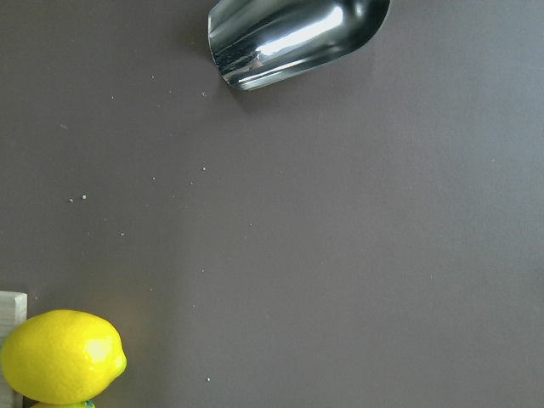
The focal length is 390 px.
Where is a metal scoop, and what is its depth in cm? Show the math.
Pixel: (265, 42)
Edges: (209, 45), (363, 45)
Size in the image = 363 − 209 = 154 px
Physical size ≈ 12.3 cm
Distance = focal length × physical size ÷ size in the image = 390 × 12.3 ÷ 154 = 31.1 cm
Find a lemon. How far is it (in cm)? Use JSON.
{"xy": [63, 356], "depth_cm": 27.9}
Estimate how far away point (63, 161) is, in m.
0.330
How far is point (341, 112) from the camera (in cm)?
34.0
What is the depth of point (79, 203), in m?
0.332
